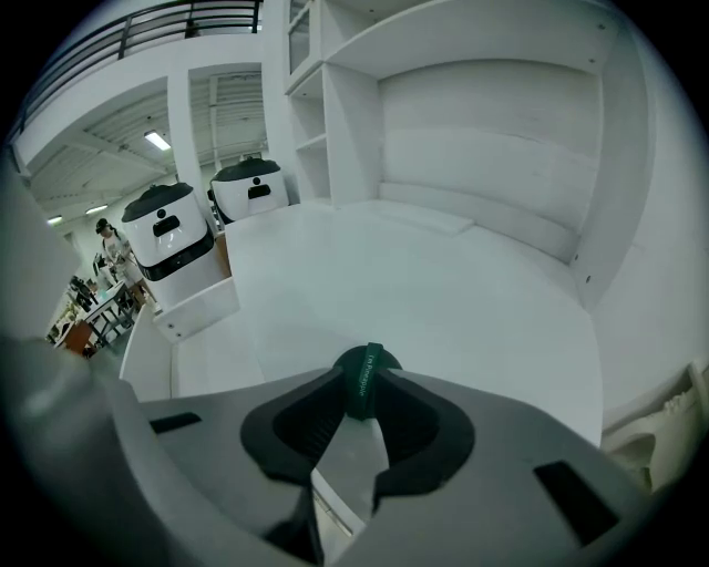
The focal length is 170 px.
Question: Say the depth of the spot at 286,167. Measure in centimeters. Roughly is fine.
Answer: 122 centimeters

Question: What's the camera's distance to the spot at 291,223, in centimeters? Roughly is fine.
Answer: 46 centimeters

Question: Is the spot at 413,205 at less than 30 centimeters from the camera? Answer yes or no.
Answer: no

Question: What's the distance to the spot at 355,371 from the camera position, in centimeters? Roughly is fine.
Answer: 12 centimeters

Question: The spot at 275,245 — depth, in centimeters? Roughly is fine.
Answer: 33 centimeters

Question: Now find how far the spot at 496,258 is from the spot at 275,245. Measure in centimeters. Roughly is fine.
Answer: 44 centimeters

